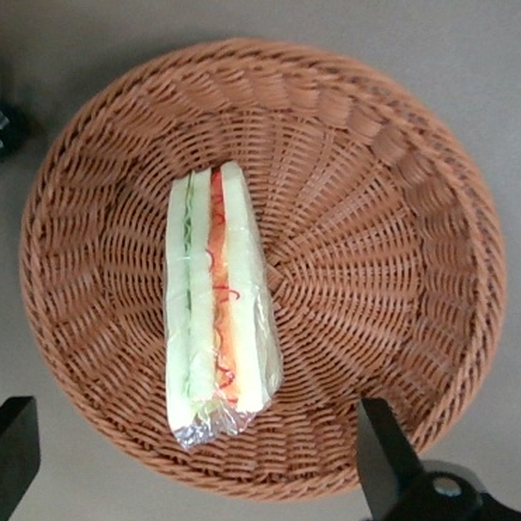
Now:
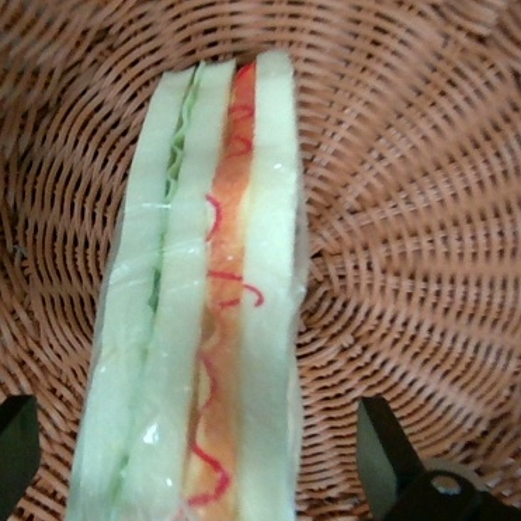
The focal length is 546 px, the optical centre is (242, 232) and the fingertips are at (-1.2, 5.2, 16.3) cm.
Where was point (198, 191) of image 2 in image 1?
[201, 247]
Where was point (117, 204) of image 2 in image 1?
[159, 255]
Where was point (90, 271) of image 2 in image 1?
[150, 295]
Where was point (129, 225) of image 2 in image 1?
[171, 270]
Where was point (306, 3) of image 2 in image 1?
[244, 128]
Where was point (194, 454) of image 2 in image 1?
[217, 368]
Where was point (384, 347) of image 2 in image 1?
[327, 309]
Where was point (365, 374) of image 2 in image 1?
[320, 327]
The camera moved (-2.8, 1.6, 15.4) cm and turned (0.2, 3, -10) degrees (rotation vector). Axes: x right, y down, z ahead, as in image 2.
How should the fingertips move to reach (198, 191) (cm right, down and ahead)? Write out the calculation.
In image 1: (201, 247)
Lens distortion: small
With the camera's turn undone = (201, 247) rotated by (-0.2, -3, 10) degrees = (170, 239)
Parallax in y = 239 - 191 = 48 px
Pixels from centre = 239 - 232 = 7 px
Depth = (focal length × move down - pixels from centre × move ahead) / parallax = (546 × 1.6 - 7 × 15.4) / 48 = (873.6 - 107.8) / 48 = 765.8 / 48 = 16.0 cm
Right of the camera = (x - centre x) × depth / focal length = (198 - 242) × 16.0 / 546 = -1.3 cm
Down from the camera = (y - centre y) × depth / focal length = (191 - 232) × 16.0 / 546 = -1.2 cm
Offset = (right, down, depth) - fingertips = (-1.3, -1.2, 16.0) - (-1.2, 5.2, 16.3) = (-0.1, -6.4, -0.3) cm
Between the fingers? no
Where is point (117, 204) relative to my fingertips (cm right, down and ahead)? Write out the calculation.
In image 1: (159, 255)
Lens distortion: small
With the camera's turn undone = (159, 255) rotated by (-0.2, -3, 10) degrees = (127, 240)
Parallax in y = 240 - 204 = 36 px
Pixels from centre = 240 - 232 = 8 px
Depth = (focal length × move down - pixels from centre × move ahead) / parallax = (546 × 1.6 - 8 × 15.4) / 36 = (873.6 - 123.2) / 36 = 750.4 / 36 = 20.8 cm
Right of the camera = (x - centre x) × depth / focal length = (117 - 242) × 20.8 / 546 = -4.8 cm
Down from the camera = (y - centre y) × depth / focal length = (204 - 232) × 20.8 / 546 = -1.1 cm
Offset = (right, down, depth) - fingertips = (-4.8, -1.1, 20.8) - (-1.2, 5.2, 16.3) = (-3.6, -6.3, 4.5) cm
Between the fingers? no
